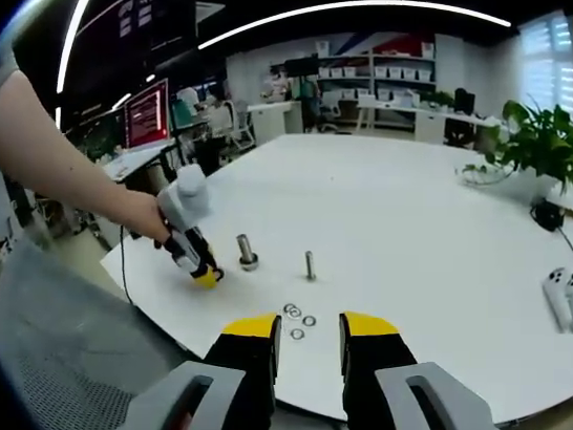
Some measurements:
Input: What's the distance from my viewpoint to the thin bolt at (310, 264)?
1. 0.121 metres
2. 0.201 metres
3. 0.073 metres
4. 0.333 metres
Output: 4
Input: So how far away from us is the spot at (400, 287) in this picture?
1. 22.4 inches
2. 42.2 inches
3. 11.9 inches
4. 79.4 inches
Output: 3
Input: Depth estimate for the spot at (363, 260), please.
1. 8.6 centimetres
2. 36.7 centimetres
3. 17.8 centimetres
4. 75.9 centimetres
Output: 2
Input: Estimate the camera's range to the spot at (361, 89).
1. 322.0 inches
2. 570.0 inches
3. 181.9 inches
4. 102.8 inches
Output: 3
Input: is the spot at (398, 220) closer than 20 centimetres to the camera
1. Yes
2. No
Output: 2
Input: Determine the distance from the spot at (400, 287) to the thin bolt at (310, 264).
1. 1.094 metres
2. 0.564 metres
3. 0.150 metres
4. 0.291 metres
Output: 3
